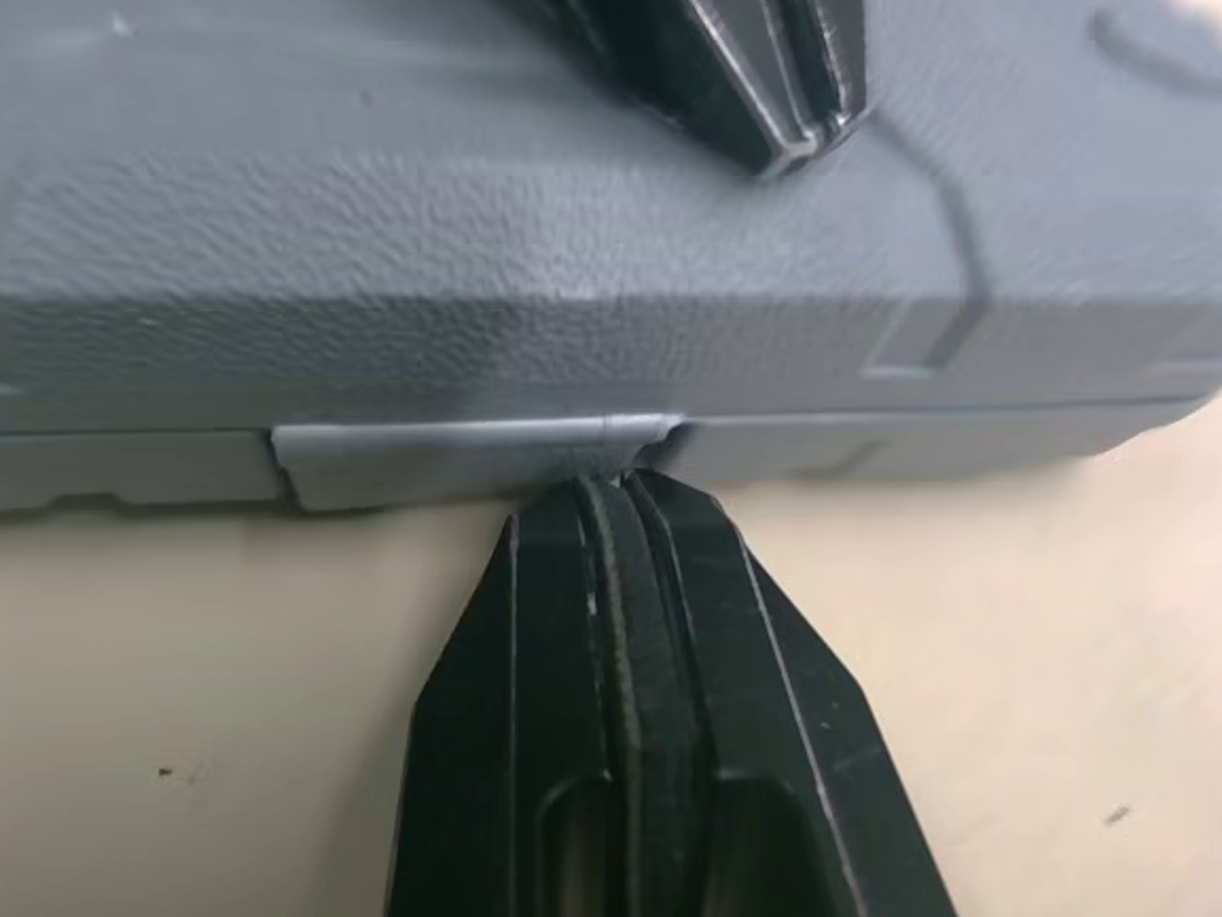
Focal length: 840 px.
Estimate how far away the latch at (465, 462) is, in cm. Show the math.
Real size ≈ 3.5 cm
Opposite edges: (281, 469), (634, 457)
Size in the image = √((634 − 281)² + (469 − 457)²) = 353 px
Distance from the camera = focal length × real size ÷ size in the image = 840 × 3.5 ÷ 353 = 8.3 cm
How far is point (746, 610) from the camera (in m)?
0.066
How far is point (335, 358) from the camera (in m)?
0.071
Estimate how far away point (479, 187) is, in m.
0.070
